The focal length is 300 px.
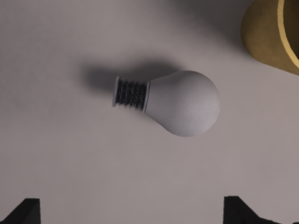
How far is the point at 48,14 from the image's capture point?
246 mm

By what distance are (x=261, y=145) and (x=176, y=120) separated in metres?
0.103

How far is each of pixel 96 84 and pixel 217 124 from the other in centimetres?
11.2

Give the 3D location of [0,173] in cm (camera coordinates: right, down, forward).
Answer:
(-13.2, 5.5, 26.5)

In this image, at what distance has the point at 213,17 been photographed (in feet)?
0.834

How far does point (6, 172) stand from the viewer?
0.265m

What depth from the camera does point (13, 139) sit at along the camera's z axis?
0.857ft

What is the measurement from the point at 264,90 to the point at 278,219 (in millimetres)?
123

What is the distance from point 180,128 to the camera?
22.1 centimetres

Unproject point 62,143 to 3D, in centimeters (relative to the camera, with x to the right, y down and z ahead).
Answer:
(-7.7, 2.8, 26.4)

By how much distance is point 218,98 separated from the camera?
8.82 inches

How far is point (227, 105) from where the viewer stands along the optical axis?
26.7cm

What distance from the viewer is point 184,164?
27.3cm

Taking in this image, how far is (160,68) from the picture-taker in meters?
0.258

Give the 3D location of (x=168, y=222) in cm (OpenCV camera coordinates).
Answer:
(1.8, 10.3, 28.1)
